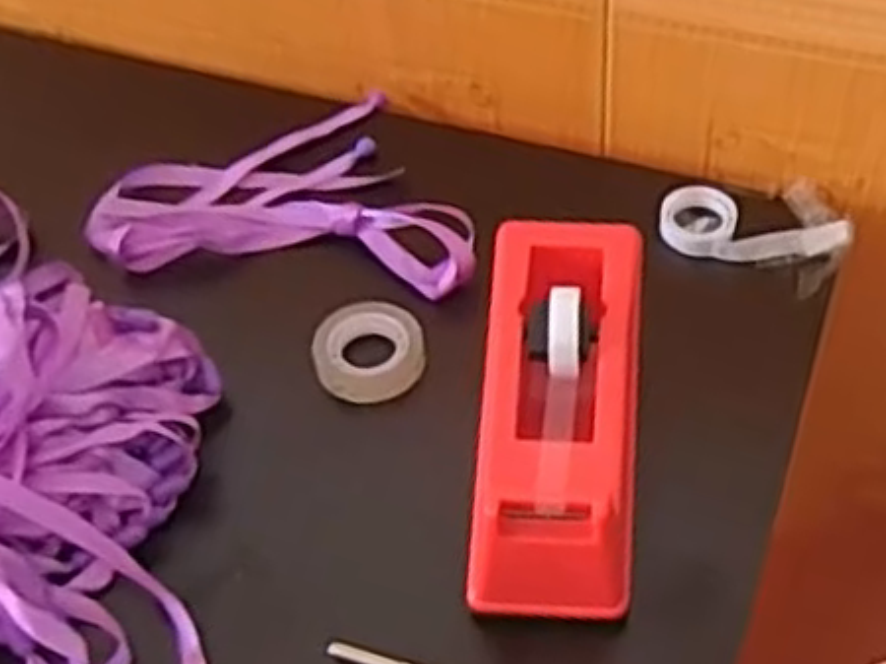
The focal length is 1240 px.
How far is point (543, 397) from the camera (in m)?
0.458
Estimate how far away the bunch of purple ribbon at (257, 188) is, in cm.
58.9
